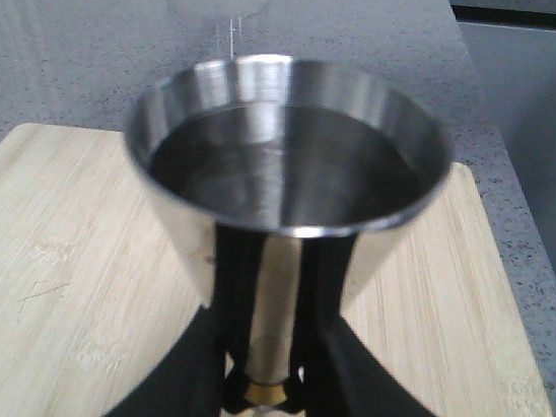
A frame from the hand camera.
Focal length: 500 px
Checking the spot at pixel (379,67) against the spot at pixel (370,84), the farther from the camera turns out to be the spot at pixel (379,67).
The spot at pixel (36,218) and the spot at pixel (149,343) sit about 9.6 cm from each other.
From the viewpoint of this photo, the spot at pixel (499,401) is 18.8 cm away.
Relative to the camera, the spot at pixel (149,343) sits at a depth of 19.9 cm.
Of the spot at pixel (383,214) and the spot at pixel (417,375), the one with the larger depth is the spot at pixel (417,375).
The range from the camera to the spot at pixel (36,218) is 24.6 cm.
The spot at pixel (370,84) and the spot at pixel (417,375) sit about 14.3 cm from each other.
